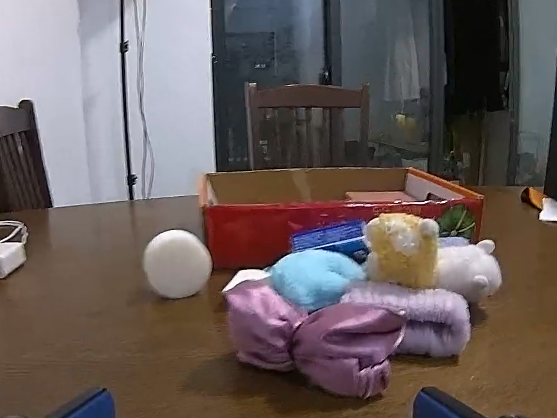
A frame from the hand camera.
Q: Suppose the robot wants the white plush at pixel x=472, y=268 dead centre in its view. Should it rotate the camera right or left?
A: right
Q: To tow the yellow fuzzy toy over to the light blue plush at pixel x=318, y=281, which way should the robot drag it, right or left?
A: left
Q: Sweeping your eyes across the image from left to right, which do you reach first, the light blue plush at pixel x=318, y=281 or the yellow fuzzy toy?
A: the light blue plush
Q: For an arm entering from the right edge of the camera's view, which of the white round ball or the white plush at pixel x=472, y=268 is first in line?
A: the white plush
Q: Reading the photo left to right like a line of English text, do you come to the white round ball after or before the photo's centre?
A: before
